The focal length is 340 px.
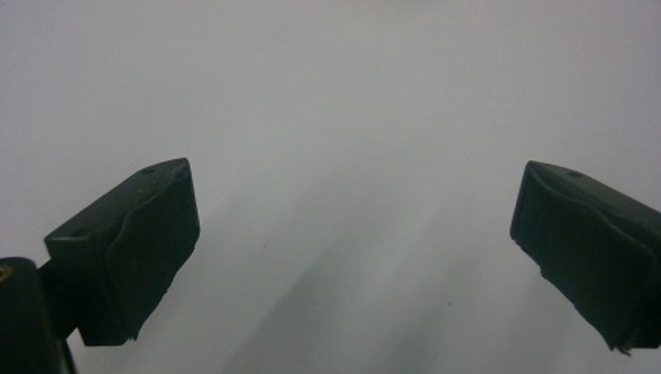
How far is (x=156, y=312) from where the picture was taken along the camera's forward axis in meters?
0.124

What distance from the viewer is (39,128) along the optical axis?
7.08 inches

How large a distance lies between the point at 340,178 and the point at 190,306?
8.0 cm

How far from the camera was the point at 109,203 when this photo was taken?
0.225 ft

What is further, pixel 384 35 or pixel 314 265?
pixel 384 35

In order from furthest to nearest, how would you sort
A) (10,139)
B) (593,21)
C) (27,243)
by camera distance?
(593,21) > (10,139) > (27,243)

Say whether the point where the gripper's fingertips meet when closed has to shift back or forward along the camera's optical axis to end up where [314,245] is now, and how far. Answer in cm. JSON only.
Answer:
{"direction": "forward", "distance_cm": 2.5}

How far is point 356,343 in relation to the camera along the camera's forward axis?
116mm

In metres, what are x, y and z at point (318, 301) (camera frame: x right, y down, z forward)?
(-0.004, 0.042, 0.124)

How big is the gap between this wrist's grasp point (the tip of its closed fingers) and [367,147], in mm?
57

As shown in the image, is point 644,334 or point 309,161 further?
point 309,161

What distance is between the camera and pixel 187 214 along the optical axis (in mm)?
85

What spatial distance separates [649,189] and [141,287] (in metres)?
0.194

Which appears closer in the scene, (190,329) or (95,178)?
(190,329)

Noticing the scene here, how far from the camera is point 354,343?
11.6 centimetres

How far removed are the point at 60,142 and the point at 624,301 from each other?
229 millimetres

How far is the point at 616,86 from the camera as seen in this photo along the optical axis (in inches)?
7.15

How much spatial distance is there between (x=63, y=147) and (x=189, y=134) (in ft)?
0.213

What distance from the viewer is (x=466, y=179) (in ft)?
0.498

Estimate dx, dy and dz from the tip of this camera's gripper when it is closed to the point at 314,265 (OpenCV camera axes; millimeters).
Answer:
(-16, 29, 20)

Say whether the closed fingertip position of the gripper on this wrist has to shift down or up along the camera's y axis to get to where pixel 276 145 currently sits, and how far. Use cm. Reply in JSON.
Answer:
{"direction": "up", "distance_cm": 2.2}

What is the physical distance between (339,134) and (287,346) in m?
0.099

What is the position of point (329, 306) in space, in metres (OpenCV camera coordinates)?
(0.000, 0.043, 0.123)

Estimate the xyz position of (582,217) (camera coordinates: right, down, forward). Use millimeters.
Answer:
(53, 6, 70)

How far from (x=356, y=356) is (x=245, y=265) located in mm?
53

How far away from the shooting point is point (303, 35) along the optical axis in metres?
0.218

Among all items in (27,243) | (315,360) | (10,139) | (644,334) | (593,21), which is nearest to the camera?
(644,334)
